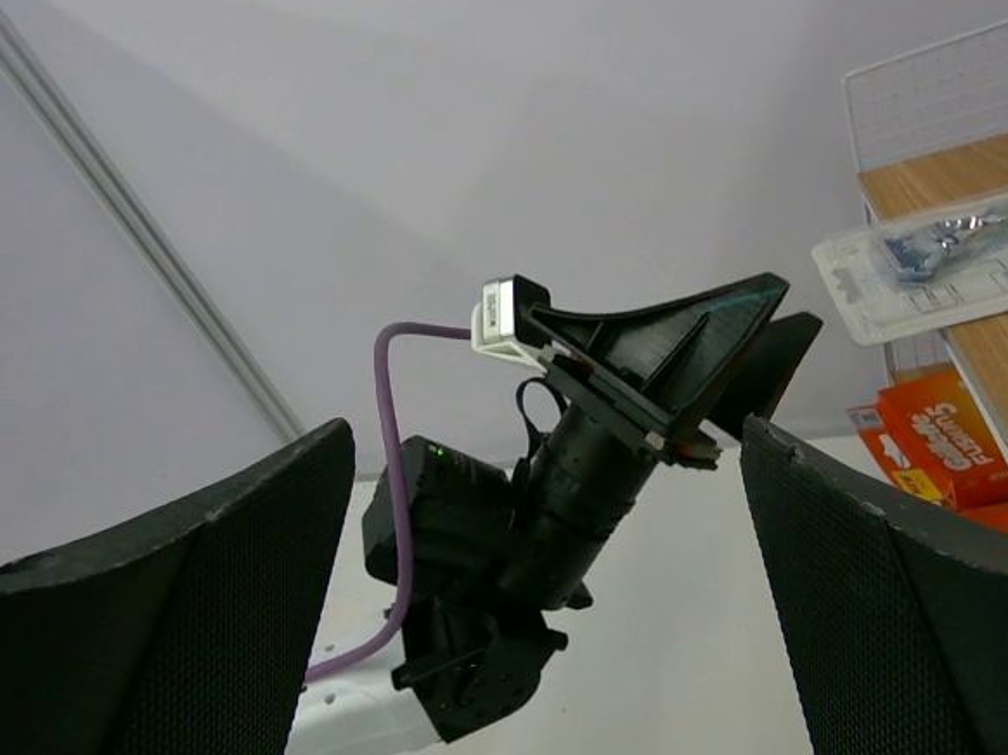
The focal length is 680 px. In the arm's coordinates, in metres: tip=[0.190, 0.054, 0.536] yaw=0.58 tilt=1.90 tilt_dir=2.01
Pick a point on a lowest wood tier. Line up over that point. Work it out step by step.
Lowest wood tier: at (1001, 347)
Going straight down, the gripper lands at: (677, 699)
Offset right in the picture ≈ 0.156 m
Offset up in the picture ≈ 0.116 m
Picture right, in the arm's axes = (cos(yaw), sin(yaw)) = (cos(0.58), sin(0.58)) = (0.836, 0.548)
Picture up, in the arm's axes = (-sin(yaw), cos(yaw)) = (-0.548, 0.836)
Move = offset right × picture right + offset up × picture up = 0.156 × (0.836, 0.548) + 0.116 × (-0.548, 0.836) = (0.067, 0.182) m
Goal = tip + move = (0.190, 0.054) + (0.067, 0.182) = (0.257, 0.236) m
Length of the move = √(0.067² + 0.182²) = 0.194 m
Lined up to begin with (within 0.02 m)? 0.194 ≥ 0.02, so no
